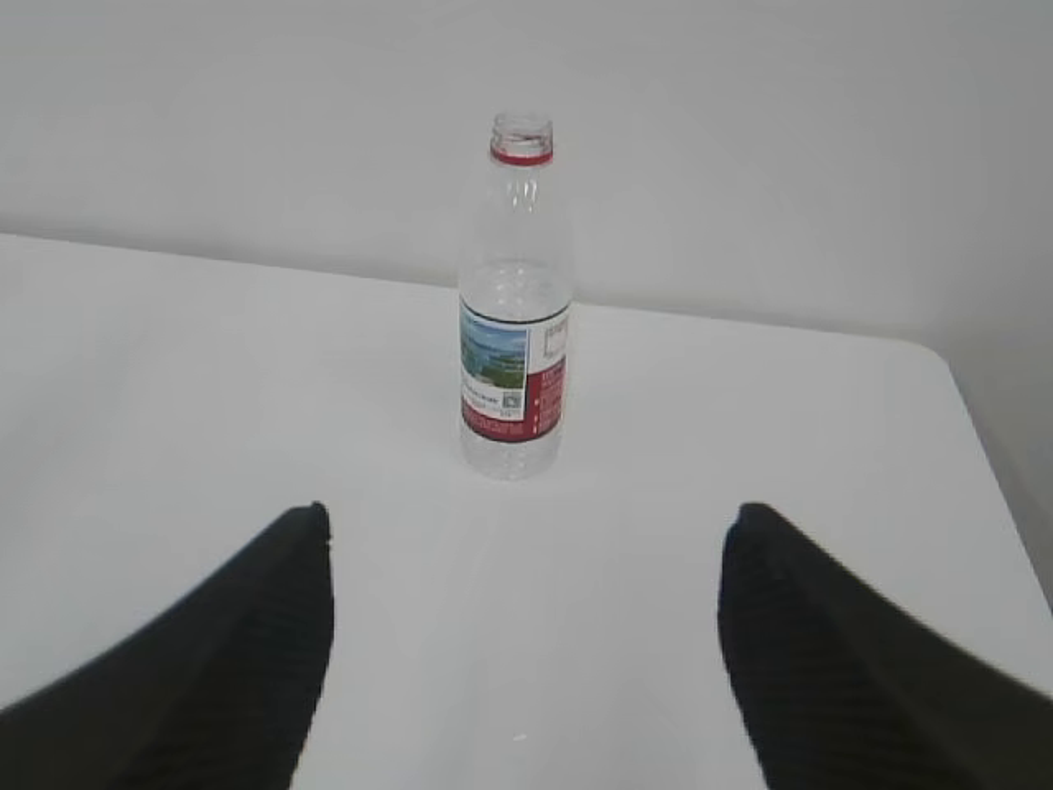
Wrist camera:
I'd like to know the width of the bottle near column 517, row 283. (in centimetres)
Approximately 5.8cm.
